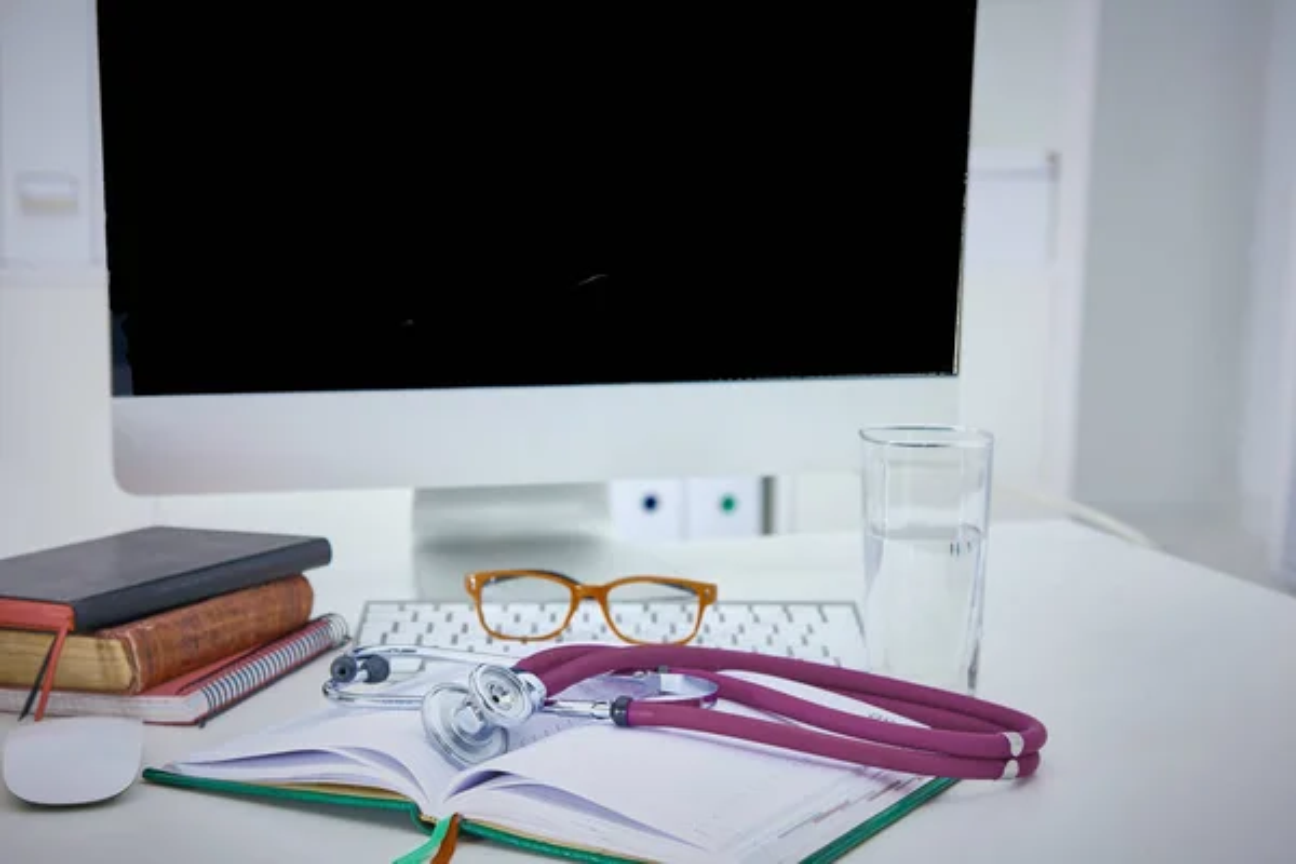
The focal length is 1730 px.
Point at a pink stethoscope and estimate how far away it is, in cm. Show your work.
Pixel: (687, 703)
Edge pixels: (331, 677), (1044, 735)
Span in pixels = √((1044 − 331)² + (735 − 677)²) = 715 px
Real span ≈ 32.4 cm
Depth = focal length × real span ÷ span in pixels = 1730 × 32.4 ÷ 715 = 78.4 cm
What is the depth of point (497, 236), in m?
1.069
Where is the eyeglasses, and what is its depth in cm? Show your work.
Pixel: (564, 595)
Edge pixels: (474, 601), (705, 612)
Span in pixels = √((705 − 474)² + (612 − 601)²) = 231 px
Real span ≈ 13.3 cm
Depth = focal length × real span ÷ span in pixels = 1730 × 13.3 ÷ 231 = 99.6 cm
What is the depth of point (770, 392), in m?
1.118
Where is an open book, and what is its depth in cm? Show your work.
Pixel: (579, 787)
Edge pixels: (145, 774), (936, 793)
Span in pixels = √((936 − 145)² + (793 − 774)²) = 791 px
Real span ≈ 33.6 cm
Depth = focal length × real span ÷ span in pixels = 1730 × 33.6 ÷ 791 = 73.5 cm
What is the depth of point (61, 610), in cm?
82.2
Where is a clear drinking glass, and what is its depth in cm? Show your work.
Pixel: (925, 551)
Edge pixels: (925, 683), (927, 426)
Span in pixels = √((927 − 925)² + (683 − 426)²) = 257 px
Real span ≈ 13.7 cm
Depth = focal length × real span ÷ span in pixels = 1730 × 13.7 ÷ 257 = 92.2 cm
